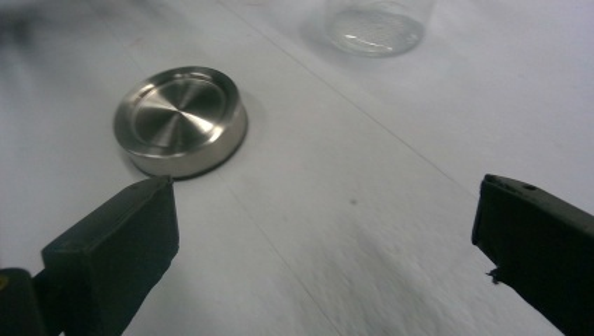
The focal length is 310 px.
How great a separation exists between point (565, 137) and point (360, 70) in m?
0.124

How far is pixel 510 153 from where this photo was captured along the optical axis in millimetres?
166

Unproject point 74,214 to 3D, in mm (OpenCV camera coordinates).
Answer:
(-116, 25, 158)

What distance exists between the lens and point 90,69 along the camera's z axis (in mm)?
225

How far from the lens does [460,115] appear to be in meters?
0.183

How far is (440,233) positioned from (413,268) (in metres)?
0.023

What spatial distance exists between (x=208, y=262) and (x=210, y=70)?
113 mm

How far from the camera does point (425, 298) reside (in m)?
0.128

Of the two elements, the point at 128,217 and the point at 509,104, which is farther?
the point at 509,104

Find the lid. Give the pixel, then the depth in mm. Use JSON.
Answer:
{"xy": [181, 118], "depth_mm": 167}

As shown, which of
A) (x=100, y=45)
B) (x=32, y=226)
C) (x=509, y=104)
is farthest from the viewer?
(x=100, y=45)

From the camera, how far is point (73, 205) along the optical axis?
16.2cm

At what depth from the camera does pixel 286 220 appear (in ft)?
0.496

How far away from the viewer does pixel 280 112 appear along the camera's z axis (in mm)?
191

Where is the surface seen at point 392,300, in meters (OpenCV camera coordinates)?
(0.041, 0.056, 0.129)

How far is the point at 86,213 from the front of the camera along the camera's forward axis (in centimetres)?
15.8

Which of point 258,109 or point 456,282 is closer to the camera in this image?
point 456,282

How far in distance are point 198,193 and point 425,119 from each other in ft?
0.452
